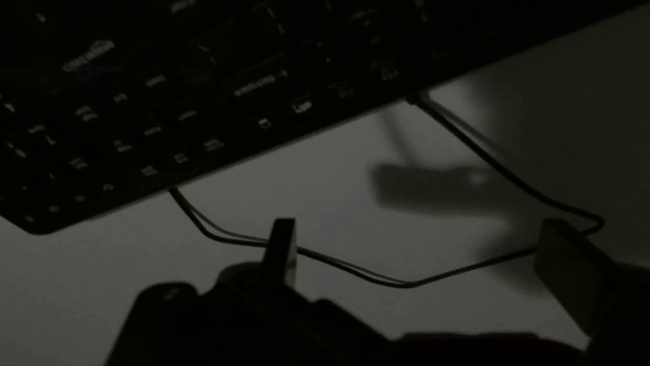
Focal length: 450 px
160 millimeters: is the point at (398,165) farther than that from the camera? Yes.
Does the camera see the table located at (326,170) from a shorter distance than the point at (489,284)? Yes.
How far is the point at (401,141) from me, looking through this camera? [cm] About 21.5 centimeters.
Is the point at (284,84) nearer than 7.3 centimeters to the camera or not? No.
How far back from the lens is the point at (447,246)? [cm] About 27.9 centimeters.
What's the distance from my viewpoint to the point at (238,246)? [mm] About 286 millimeters.
